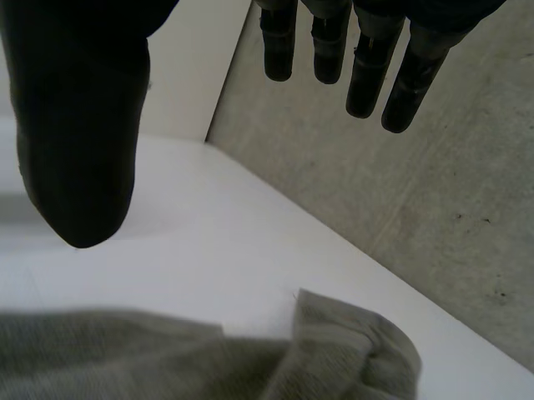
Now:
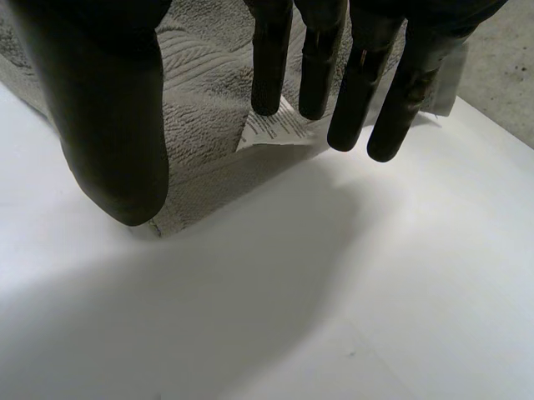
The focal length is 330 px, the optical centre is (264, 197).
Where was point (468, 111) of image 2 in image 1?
[462, 339]
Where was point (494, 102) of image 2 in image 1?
[483, 322]
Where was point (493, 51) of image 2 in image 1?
[470, 274]
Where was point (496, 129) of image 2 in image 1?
[495, 359]
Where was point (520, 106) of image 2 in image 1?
[510, 329]
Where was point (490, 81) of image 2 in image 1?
[474, 301]
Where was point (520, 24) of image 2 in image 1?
[487, 255]
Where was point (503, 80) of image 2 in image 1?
[486, 302]
